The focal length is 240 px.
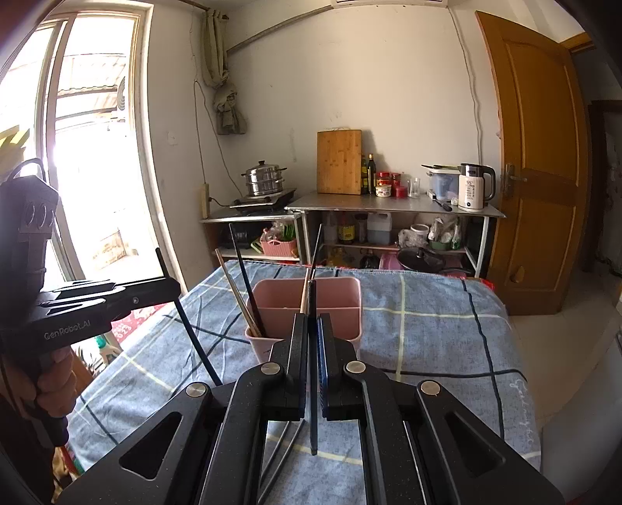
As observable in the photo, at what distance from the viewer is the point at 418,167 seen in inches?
52.89

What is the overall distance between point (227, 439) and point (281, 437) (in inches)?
10.48

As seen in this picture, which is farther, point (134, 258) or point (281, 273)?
point (134, 258)

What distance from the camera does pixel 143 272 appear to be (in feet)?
8.033

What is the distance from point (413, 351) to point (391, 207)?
0.928 m

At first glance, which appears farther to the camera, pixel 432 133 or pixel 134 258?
pixel 134 258

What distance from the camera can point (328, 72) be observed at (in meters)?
1.242

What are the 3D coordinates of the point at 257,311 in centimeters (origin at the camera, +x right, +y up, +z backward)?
(-7.0, -6.7, -31.1)

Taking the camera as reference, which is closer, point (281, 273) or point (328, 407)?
point (328, 407)

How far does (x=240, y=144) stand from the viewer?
1.655 metres

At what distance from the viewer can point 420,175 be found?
1359 mm

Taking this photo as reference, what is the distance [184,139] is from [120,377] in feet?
4.671

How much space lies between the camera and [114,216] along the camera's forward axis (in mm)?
2479

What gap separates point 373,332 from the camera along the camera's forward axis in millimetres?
405

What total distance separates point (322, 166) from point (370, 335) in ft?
4.436

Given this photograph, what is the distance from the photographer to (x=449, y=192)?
1.160 metres

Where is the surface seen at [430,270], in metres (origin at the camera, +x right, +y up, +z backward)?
(0.651, -0.051, -1.173)

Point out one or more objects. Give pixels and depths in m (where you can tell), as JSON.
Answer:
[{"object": "dark chopstick", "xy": [313, 407]}, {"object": "caddy", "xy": [342, 299], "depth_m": 0.338}]
